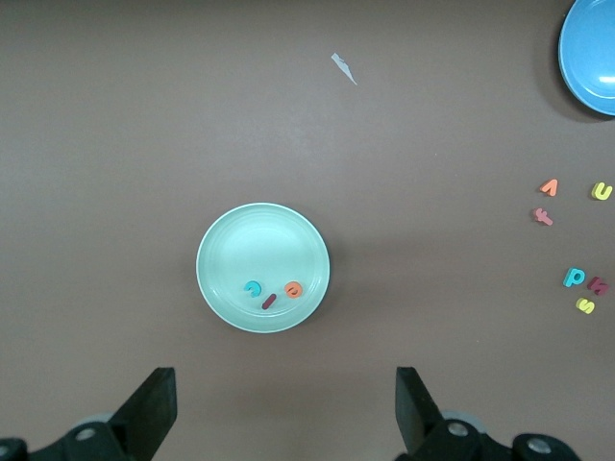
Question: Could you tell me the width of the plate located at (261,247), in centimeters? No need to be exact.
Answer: The estimated width of the plate located at (261,247) is 20 centimeters.

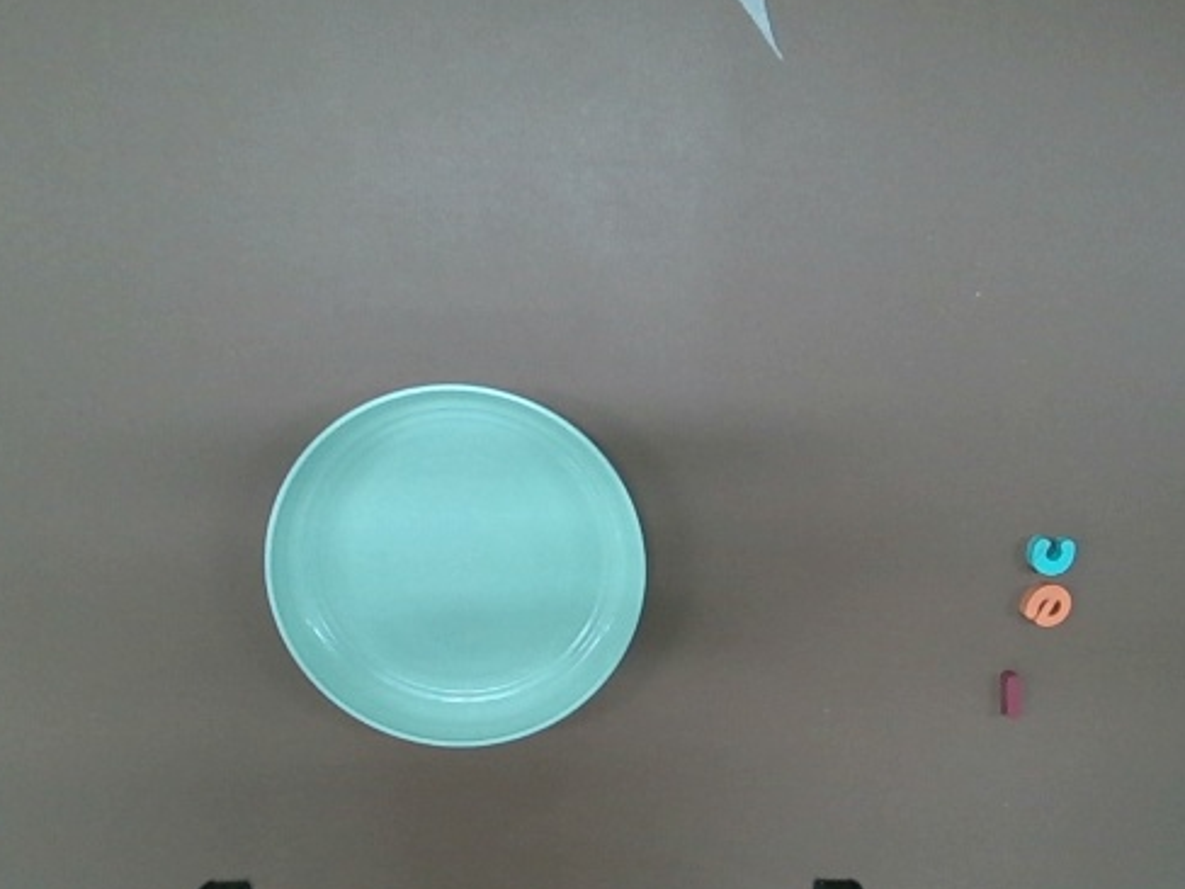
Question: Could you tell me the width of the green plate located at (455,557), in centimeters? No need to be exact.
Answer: The estimated width of the green plate located at (455,557) is 20 centimeters.

